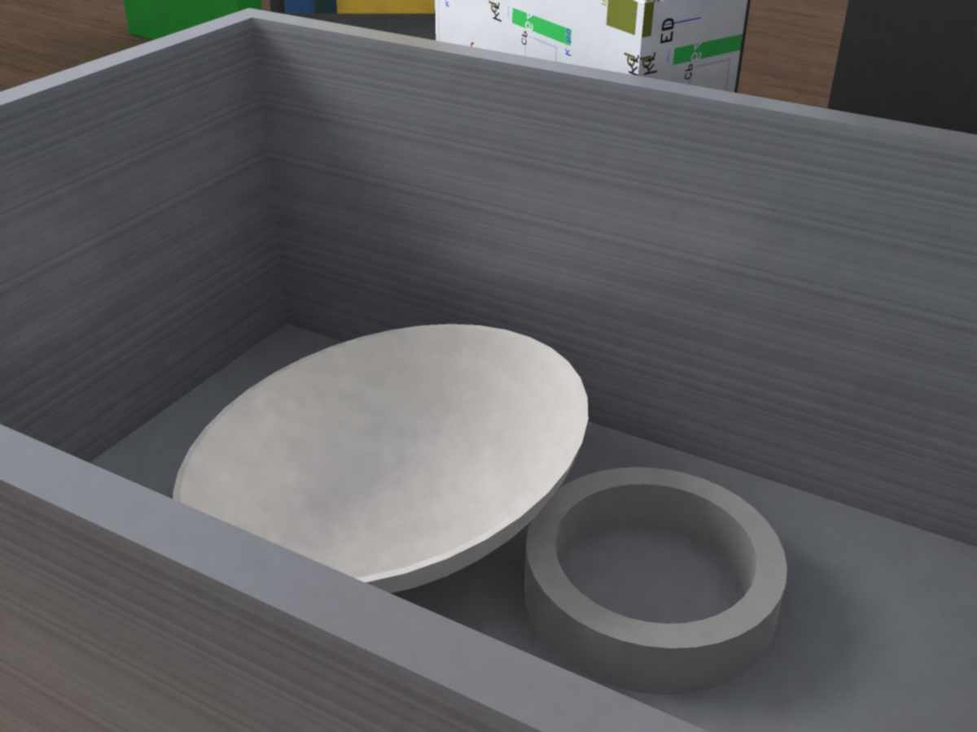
Tell me the distance from the viewpoint to the bowl at [394, 450]. Roughly is fine.
~18 inches
Can you measure the bowl at [394, 450] to point [838, 277]? Roughly is fine.
~8 inches
camera to point [838, 277] distance pls
Roughly is fine.
~16 inches
Is it more than 30 inches from the camera to point [621, 478]?
no
Would you say point [768, 589] sits under 7.6 inches away from the camera?
no
